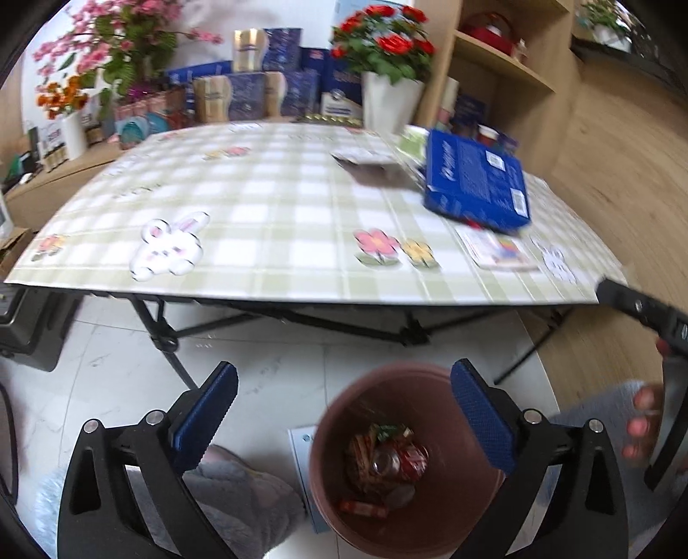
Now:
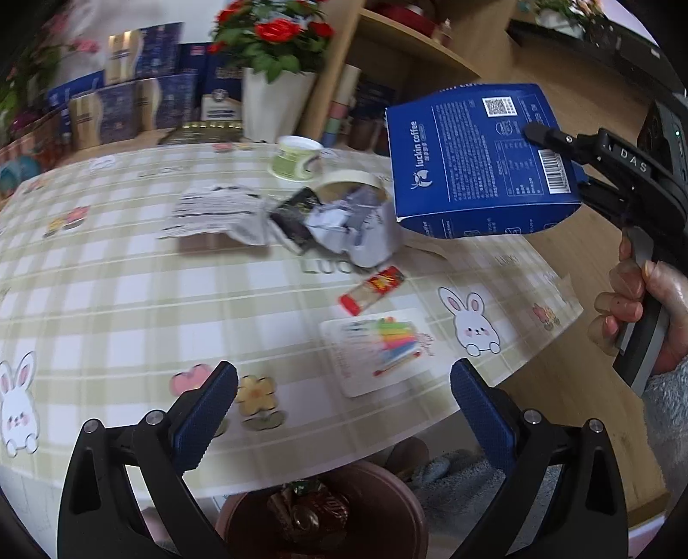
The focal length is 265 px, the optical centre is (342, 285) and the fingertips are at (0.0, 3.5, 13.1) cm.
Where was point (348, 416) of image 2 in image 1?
[480, 277]
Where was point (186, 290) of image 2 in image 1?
[359, 195]
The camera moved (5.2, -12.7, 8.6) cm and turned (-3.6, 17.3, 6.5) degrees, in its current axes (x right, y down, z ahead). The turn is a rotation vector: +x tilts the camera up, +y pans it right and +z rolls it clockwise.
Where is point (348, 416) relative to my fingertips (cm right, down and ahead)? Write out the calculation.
In image 1: (480, 277)
Lens distortion: too large to triangulate
Depth: about 17.1 cm
Right of the camera: about 0.4 cm
Down from the camera: about 9.2 cm
From the fingertips = (right, down, depth) - fingertips = (0.4, 9.2, 17.1) - (0.0, 3.5, 13.1) = (0.4, 5.7, 4.0) cm
Between the fingers? no
